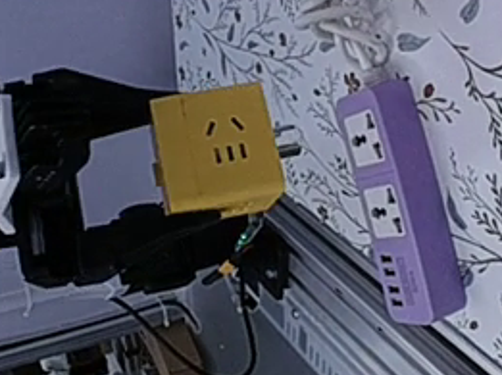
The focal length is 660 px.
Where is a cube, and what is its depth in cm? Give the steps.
Position in the image: (220, 149)
Endpoints: (158, 162), (276, 145)
Size in the image = √((276 − 158)² + (162 − 145)²) = 119 px
Actual size ≈ 5.8 cm
Depth = focal length × actual size ÷ size in the image = 660 × 5.8 ÷ 119 = 32.2 cm
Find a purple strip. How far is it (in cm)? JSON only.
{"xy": [402, 197], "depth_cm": 39.2}
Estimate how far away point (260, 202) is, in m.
0.328
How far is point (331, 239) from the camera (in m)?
0.544
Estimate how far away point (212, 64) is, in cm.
69.8
